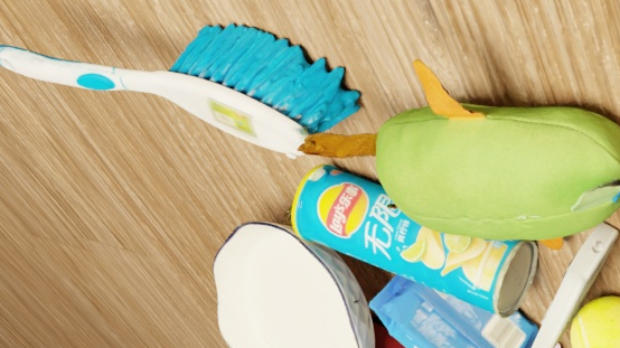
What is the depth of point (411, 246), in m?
0.85
